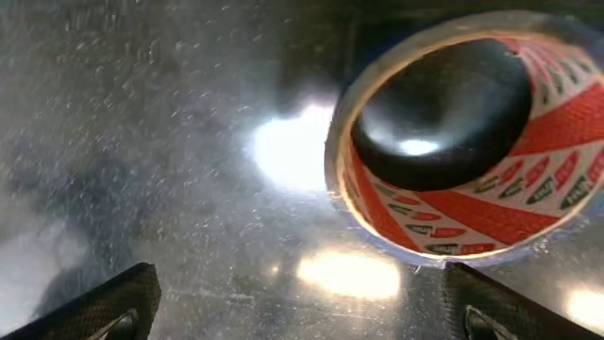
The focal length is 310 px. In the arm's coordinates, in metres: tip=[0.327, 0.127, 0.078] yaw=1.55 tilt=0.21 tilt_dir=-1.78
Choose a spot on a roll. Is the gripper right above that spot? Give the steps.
Roll: at (444, 142)
Going straight down, the gripper lands at: (331, 170)
Gap right in the picture ≈ 0.052 m
Gap up in the picture ≈ 0.021 m
Picture right, in the arm's axes = (cos(yaw), sin(yaw)) = (cos(1.55), sin(1.55)) = (0.021, 1.000)
Picture up, in the arm's axes = (-sin(yaw), cos(yaw)) = (-1.000, 0.021)
Move = gap right · picture right + gap up · picture up = 0.052 · (0.021, 1.000) + 0.021 · (-1.000, 0.021) = (-0.020, 0.052) m
Target = tip + move = (0.327, 0.127) + (-0.020, 0.052) = (0.307, 0.179) m
Distance to move = √((-0.020)² + 0.052²) = 0.056 m
Lined up (within 0.02 m)? 0.056 ≥ 0.02, so no
